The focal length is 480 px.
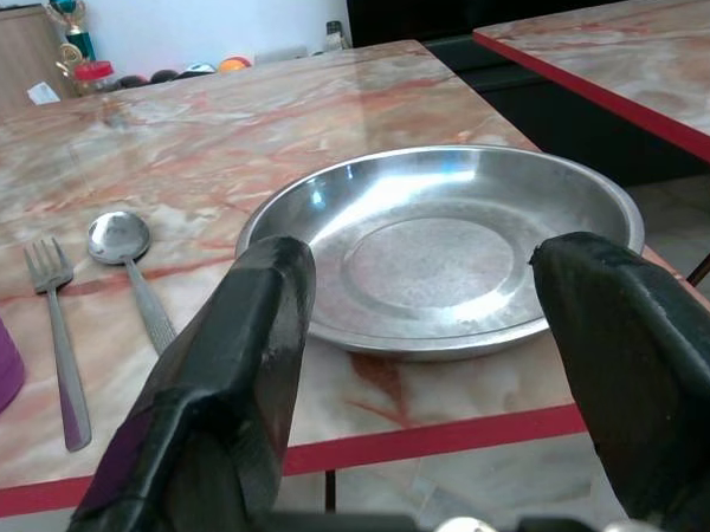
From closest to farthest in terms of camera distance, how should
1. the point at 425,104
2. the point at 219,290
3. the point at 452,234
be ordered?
1. the point at 219,290
2. the point at 452,234
3. the point at 425,104

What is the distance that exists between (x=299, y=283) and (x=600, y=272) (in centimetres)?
5.0

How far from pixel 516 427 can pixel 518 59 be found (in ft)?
2.074

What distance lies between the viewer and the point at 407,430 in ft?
0.592

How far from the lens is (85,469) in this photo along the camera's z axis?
18.7 centimetres

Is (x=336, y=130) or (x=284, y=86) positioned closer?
(x=336, y=130)

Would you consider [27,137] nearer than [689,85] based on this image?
No

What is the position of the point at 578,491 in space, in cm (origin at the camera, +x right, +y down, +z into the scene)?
(41.0, 41.5, 87.1)

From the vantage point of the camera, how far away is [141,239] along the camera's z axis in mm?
327

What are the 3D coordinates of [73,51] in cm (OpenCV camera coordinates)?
(-77.1, -58.9, 130.8)

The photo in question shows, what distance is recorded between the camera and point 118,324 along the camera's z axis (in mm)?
264

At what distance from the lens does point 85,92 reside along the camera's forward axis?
1.311 meters

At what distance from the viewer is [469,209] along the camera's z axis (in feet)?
0.990

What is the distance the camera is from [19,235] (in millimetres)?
392

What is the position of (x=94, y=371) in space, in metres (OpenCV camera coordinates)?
(-0.128, 0.052, 0.235)

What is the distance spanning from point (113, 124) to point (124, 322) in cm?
52.2

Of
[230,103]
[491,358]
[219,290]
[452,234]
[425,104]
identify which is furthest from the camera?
[230,103]

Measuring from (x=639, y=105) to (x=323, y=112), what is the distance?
32.6 centimetres

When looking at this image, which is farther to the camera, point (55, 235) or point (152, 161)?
point (152, 161)

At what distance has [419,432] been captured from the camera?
7.13 inches

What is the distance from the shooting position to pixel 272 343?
6.6 centimetres

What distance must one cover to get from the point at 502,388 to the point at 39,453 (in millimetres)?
190

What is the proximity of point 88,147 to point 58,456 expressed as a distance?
1.674 feet
